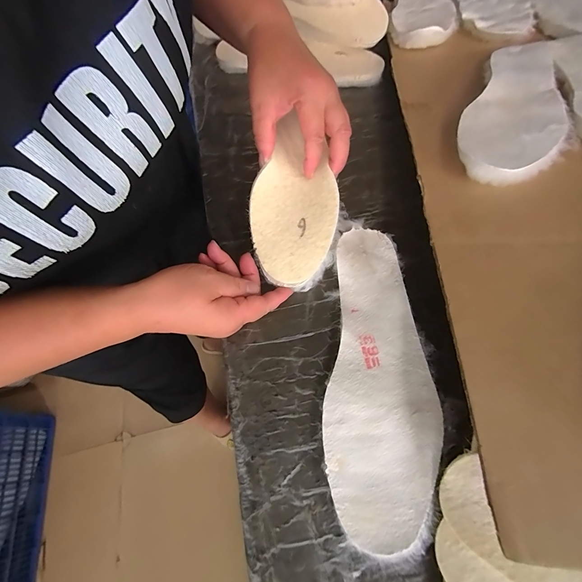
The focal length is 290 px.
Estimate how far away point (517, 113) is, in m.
0.320
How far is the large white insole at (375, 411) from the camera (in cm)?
26.3
